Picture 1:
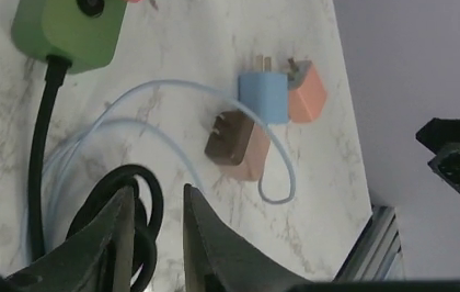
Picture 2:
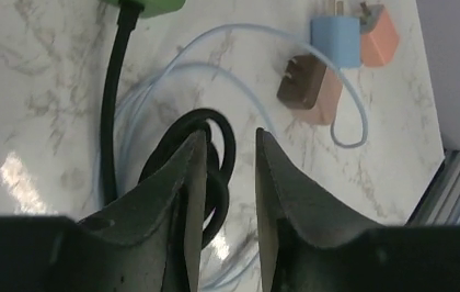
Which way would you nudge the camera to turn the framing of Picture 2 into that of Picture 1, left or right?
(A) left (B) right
B
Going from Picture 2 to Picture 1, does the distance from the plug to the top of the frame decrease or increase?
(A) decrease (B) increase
B
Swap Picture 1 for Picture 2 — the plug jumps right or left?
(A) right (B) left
A
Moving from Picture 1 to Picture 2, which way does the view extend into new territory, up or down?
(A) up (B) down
B
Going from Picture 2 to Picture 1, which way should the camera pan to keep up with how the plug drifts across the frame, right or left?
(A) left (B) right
A
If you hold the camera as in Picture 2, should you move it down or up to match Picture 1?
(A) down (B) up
B
